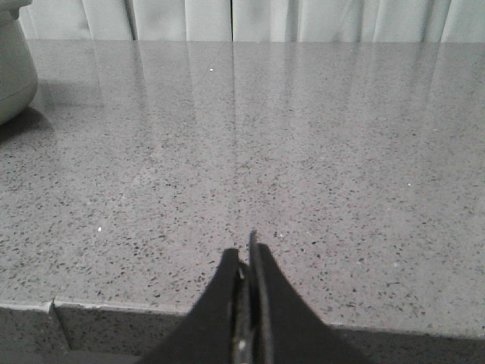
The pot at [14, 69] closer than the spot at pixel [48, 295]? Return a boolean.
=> false
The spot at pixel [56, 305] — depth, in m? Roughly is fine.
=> 0.19 metres
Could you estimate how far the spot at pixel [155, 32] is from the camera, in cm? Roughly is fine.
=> 74 centimetres
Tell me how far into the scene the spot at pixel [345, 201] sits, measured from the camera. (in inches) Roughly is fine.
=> 10 inches
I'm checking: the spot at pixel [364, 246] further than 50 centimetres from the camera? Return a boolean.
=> false
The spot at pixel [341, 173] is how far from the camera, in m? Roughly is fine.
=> 0.30 metres
